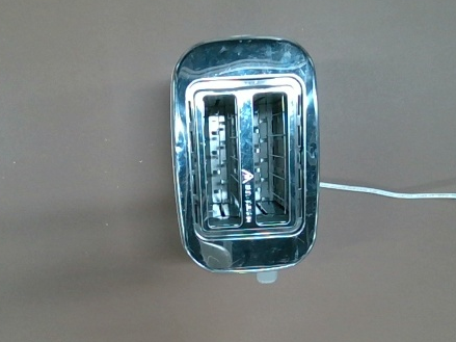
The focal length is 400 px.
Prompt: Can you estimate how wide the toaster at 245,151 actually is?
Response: 0.156 metres

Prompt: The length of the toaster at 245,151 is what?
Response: 0.247 metres

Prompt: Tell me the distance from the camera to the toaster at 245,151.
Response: 0.424 metres

